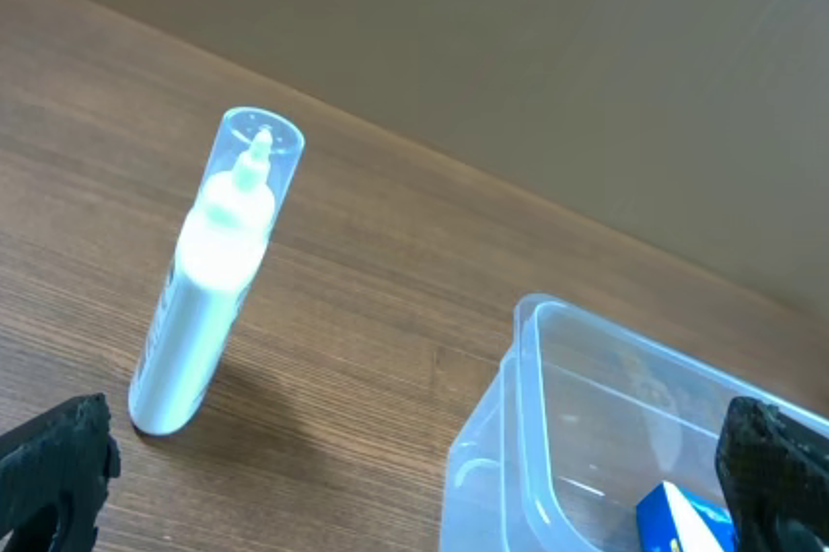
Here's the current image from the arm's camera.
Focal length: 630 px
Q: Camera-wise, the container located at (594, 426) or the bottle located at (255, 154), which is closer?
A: bottle
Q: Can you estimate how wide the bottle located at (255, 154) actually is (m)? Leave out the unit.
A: 0.027
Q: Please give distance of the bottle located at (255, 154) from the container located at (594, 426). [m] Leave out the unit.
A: 0.213
